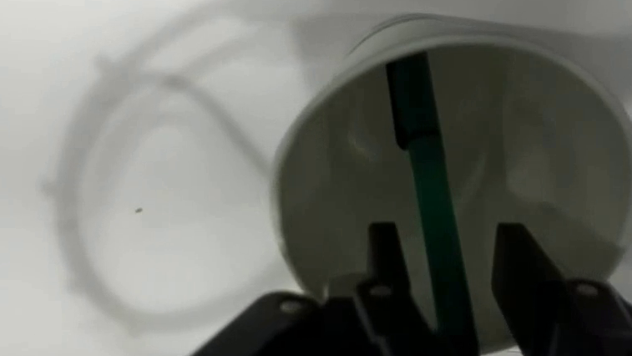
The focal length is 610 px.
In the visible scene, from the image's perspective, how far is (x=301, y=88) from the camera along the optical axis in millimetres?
244

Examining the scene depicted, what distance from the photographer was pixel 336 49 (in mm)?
237

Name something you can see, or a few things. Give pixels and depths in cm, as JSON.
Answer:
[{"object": "pen", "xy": [434, 198], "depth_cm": 17.5}]

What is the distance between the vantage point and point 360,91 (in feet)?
0.77

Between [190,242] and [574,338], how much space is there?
197 mm

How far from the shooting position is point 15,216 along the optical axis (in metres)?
0.27

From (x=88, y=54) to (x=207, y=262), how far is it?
102 millimetres

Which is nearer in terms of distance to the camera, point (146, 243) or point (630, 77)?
point (630, 77)

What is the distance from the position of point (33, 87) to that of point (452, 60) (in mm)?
165

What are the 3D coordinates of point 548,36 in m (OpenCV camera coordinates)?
(0.089, -0.054, 0.233)

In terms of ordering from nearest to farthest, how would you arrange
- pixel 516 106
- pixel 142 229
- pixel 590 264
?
pixel 590 264 < pixel 516 106 < pixel 142 229

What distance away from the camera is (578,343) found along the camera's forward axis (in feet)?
0.34

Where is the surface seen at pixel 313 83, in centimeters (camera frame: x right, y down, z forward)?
(-0.1, -3.7, 24.3)

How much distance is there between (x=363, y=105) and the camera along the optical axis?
23.5 centimetres

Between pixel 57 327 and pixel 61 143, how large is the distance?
98 millimetres

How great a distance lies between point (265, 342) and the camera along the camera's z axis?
108 millimetres

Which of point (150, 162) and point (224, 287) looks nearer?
point (150, 162)

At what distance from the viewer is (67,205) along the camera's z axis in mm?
270
